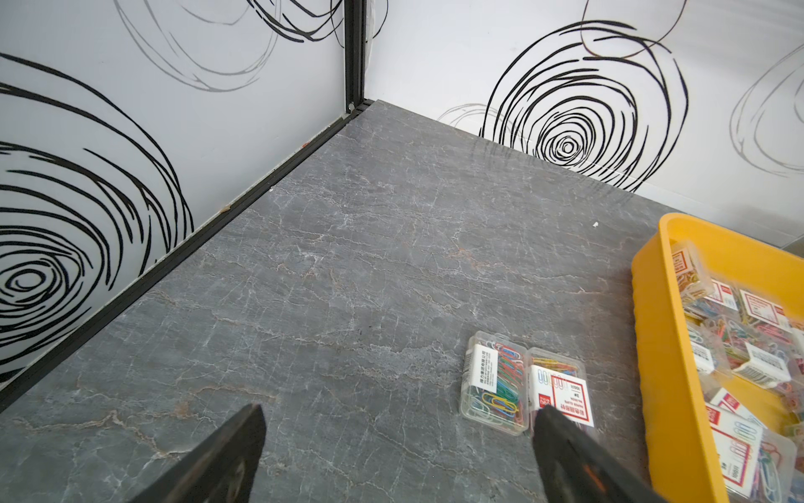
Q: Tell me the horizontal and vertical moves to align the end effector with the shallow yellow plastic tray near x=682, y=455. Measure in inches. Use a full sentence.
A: To point right at the shallow yellow plastic tray, I need to shift 7.8 in to the right and 4.6 in down.
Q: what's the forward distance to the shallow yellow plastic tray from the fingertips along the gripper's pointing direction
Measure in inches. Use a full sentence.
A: In the pointing direction, the distance still to close between the jaws and the shallow yellow plastic tray is 2.1 in.
